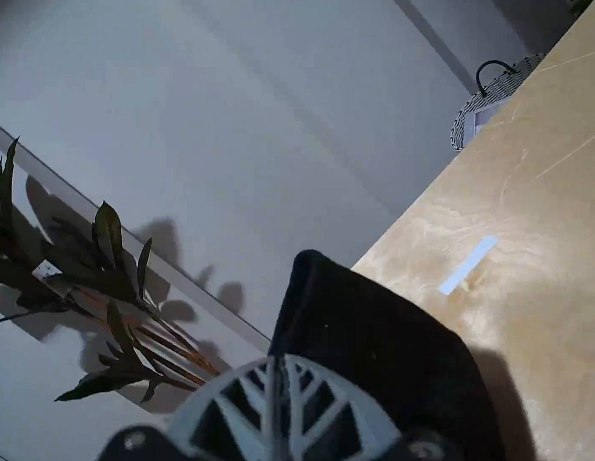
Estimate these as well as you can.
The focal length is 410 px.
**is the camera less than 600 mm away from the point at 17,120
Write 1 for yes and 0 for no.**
0

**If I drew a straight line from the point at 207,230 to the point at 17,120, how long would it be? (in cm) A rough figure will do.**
Around 83 cm.

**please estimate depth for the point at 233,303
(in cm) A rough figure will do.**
Around 176 cm.

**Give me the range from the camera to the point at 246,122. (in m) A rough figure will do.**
Around 1.60 m.

